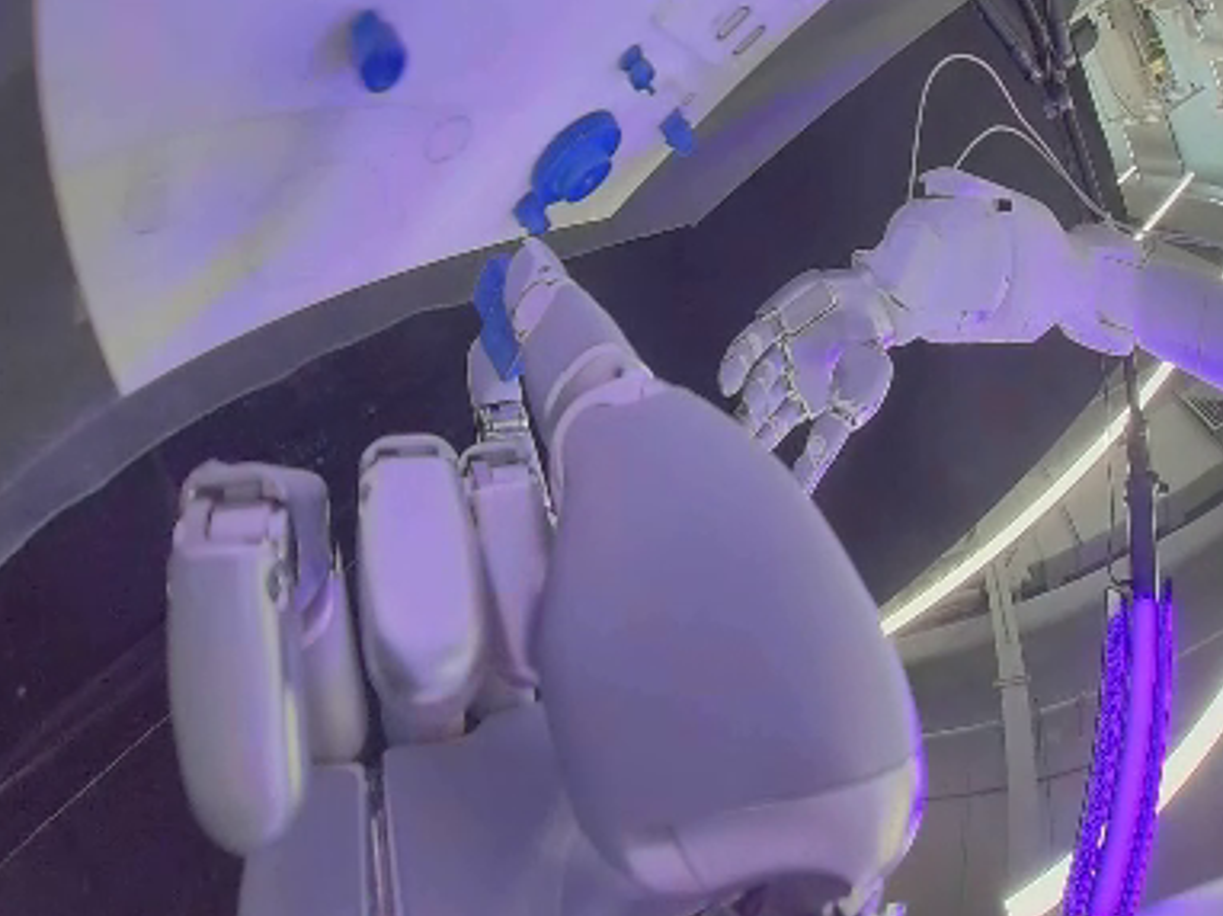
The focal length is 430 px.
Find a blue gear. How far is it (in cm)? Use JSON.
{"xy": [574, 158], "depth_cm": 22.3}
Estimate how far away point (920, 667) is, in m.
2.331
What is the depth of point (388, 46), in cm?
7.8
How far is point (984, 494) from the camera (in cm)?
99.6
